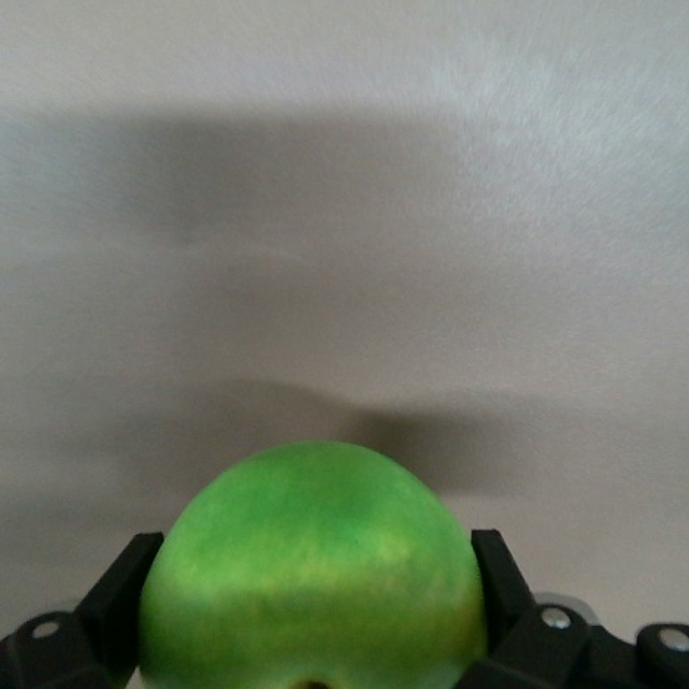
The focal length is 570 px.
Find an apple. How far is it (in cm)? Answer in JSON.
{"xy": [315, 570], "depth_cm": 11.0}
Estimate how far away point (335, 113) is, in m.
0.16
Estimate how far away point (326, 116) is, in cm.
16.1
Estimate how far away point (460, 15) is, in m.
0.15
